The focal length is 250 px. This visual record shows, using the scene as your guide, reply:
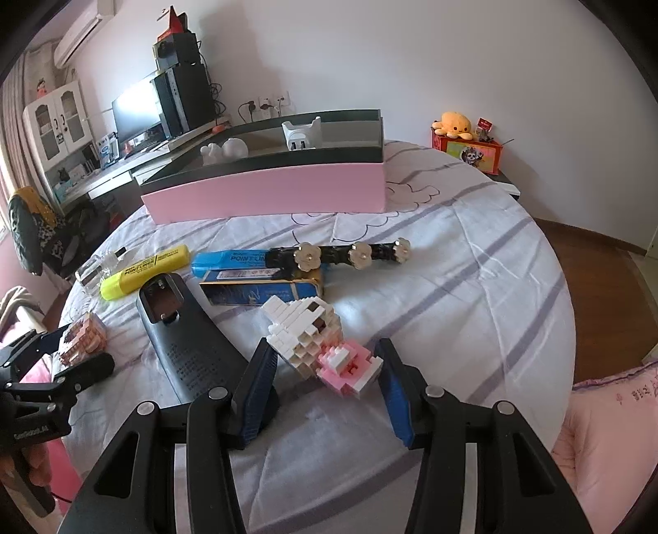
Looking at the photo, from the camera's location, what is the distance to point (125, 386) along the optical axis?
0.378 ft

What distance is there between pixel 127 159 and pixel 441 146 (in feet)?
5.593

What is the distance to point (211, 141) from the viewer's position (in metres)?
0.349

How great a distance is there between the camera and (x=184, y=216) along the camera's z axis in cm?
25.2

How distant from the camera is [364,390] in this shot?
0.096 m

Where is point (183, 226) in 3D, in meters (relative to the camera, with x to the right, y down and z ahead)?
(-0.154, -0.061, 0.244)

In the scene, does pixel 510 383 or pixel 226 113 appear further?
pixel 226 113

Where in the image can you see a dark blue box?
(263,291)

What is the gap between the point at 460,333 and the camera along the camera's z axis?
118 millimetres

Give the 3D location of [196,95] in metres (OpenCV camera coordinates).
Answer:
(-0.634, -0.932, 0.890)

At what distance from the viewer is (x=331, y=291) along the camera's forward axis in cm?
15.2

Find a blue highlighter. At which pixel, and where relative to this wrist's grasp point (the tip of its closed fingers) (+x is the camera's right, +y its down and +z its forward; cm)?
(230, 261), offset (-6.6, -5.1, 3.9)

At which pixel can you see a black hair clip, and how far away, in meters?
(341, 255), 0.145 meters

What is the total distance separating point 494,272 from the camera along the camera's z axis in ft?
0.468

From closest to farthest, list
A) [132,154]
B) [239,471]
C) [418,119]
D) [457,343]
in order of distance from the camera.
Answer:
1. [239,471]
2. [457,343]
3. [418,119]
4. [132,154]

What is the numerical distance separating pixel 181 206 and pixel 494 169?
1.262m

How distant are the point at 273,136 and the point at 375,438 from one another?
0.443 metres

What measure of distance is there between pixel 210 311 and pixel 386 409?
0.402ft

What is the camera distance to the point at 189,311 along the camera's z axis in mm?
142

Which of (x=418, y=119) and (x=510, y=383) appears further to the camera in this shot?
(x=418, y=119)
